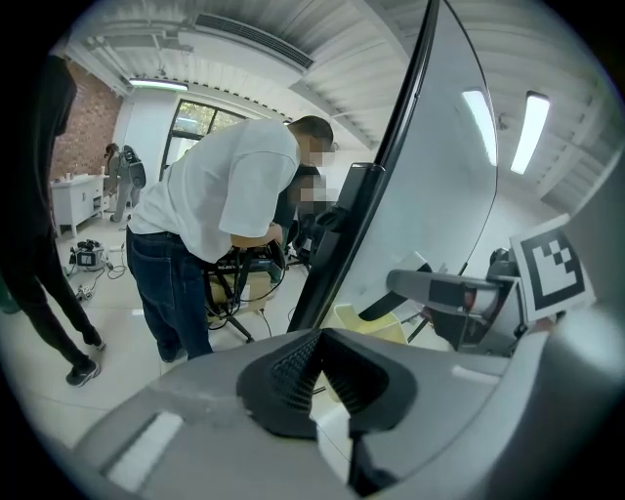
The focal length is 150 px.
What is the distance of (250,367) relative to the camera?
0.163ft

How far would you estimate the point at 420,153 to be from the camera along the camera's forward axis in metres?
0.137

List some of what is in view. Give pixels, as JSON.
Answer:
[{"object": "box", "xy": [376, 326]}]

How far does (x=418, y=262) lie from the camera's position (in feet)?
0.462

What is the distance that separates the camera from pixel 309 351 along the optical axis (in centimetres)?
8.0

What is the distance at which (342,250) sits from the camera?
0.454ft

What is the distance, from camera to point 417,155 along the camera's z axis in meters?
0.136

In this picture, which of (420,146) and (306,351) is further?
(420,146)

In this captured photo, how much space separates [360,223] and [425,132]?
0.514ft

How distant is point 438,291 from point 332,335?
10.0 cm

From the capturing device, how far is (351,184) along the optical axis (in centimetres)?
12.6

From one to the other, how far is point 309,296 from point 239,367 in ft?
0.396

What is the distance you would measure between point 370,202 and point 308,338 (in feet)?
0.391

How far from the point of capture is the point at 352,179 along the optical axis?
12.6 cm

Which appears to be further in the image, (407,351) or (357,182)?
(357,182)

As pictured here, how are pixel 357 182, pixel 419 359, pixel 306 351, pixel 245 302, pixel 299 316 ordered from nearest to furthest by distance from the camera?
pixel 419 359 → pixel 306 351 → pixel 357 182 → pixel 299 316 → pixel 245 302

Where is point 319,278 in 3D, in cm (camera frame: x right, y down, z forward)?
(0.6, 3.0, 15.4)

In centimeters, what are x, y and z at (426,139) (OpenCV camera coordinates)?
(14.1, -14.2, 13.3)
